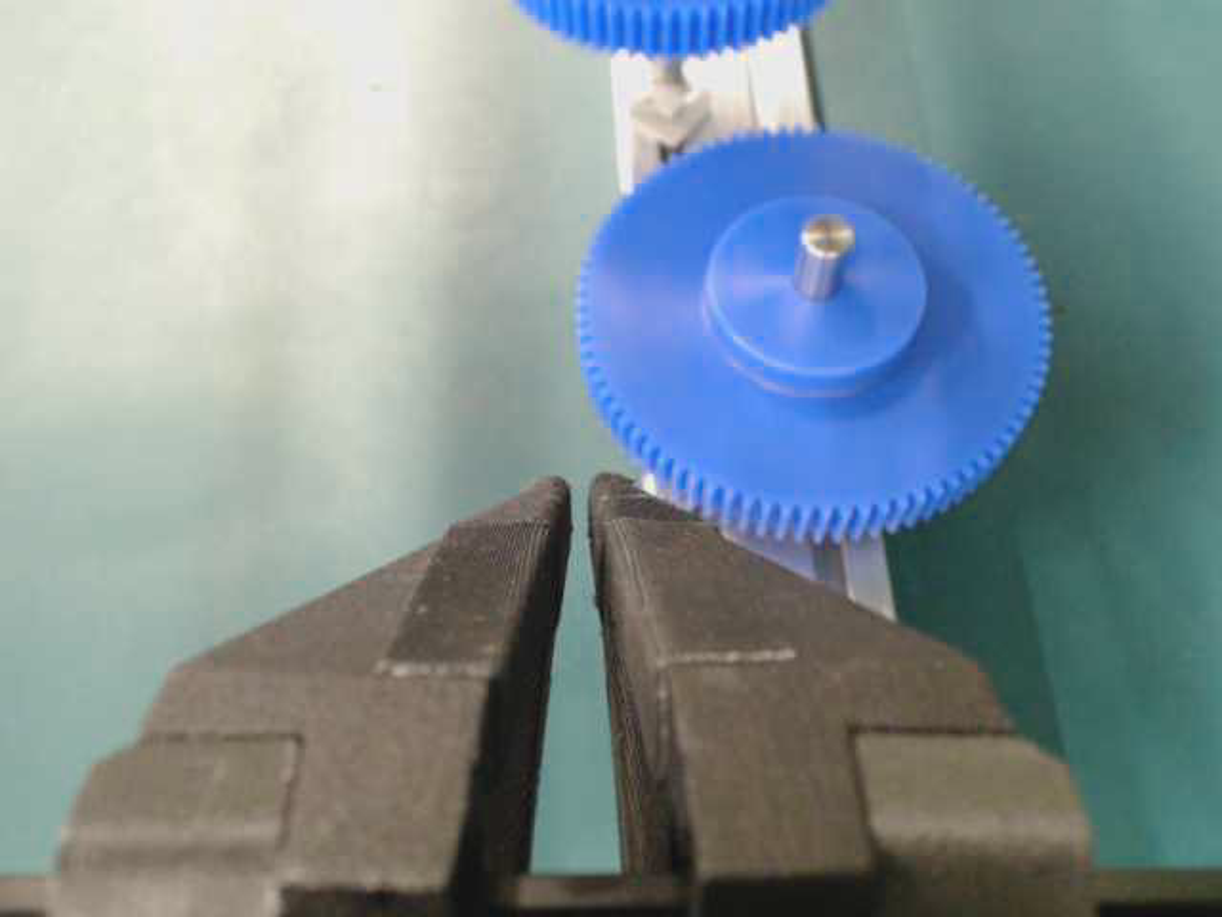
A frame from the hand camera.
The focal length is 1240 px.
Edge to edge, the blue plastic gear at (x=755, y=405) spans one hundred nineteen millimetres.
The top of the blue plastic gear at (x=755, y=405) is sixty-two millimetres above the table.
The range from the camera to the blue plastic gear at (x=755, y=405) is three hundred three millimetres.
